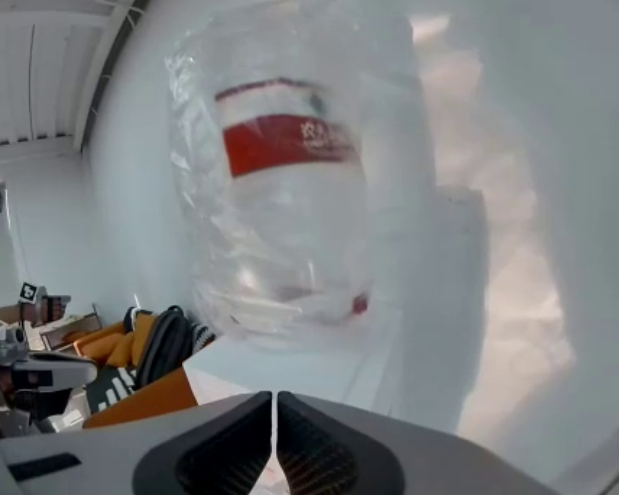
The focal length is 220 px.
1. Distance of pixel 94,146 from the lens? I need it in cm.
168.9 cm
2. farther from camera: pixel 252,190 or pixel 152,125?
pixel 152,125
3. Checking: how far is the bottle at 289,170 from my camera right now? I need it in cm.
22.3 cm
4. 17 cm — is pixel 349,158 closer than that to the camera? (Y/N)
N
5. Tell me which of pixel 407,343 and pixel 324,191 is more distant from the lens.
pixel 407,343
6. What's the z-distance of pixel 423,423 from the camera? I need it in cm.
44.5 cm
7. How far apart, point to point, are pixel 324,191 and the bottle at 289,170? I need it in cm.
4.6 cm
